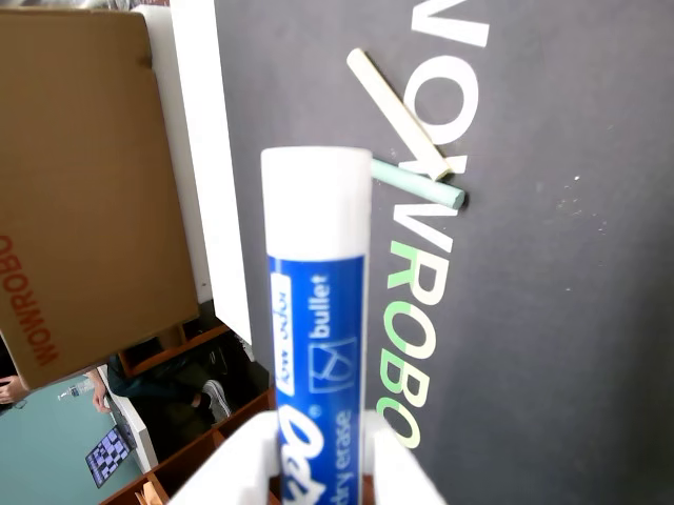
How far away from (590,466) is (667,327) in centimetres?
8.4

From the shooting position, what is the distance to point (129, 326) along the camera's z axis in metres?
0.49

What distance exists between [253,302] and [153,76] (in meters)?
0.28

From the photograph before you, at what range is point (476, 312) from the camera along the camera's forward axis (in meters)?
0.20

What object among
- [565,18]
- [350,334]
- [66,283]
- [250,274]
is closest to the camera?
[350,334]

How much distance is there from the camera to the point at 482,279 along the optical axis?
7.43 inches

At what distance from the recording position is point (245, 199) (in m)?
0.33

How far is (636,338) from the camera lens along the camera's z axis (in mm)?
148

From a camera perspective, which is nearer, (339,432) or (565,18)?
(339,432)

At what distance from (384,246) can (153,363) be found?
1474 millimetres

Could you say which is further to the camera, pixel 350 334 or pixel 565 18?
pixel 565 18

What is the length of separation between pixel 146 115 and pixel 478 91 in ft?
1.28

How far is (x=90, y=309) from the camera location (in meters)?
0.45

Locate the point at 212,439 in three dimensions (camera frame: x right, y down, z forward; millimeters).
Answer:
(-529, 784, 1582)

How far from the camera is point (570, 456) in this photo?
0.18 metres

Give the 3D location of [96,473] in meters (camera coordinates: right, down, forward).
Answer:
(-0.975, 0.886, 1.483)

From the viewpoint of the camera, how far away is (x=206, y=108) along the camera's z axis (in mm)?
328

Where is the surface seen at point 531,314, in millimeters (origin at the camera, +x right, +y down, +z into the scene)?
(94, 27, 177)

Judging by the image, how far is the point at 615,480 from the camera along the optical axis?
0.17m

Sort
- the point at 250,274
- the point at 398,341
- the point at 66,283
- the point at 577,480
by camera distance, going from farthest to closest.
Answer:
the point at 66,283 > the point at 250,274 > the point at 398,341 > the point at 577,480

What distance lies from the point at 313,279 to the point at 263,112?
225 millimetres

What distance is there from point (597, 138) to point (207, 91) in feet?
0.96
